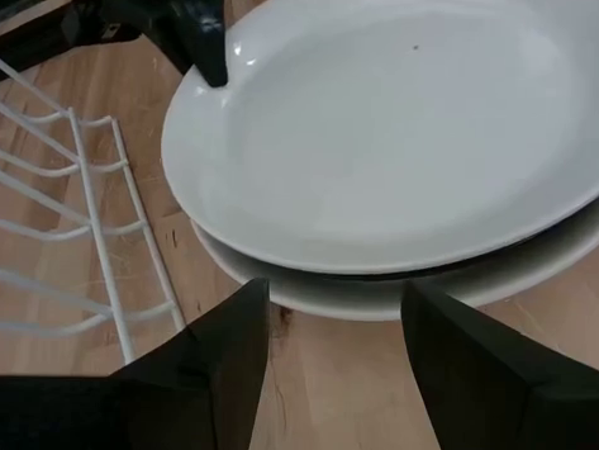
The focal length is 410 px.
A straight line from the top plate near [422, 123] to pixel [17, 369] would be 28.3cm long.
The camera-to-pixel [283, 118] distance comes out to 24.1cm.
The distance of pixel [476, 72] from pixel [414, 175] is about 7.7cm.
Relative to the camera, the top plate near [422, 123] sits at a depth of 21.3cm.
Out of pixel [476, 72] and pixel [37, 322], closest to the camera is pixel [476, 72].
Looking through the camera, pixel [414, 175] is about 19.7cm away.
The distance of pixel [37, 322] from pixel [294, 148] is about 20.6cm.
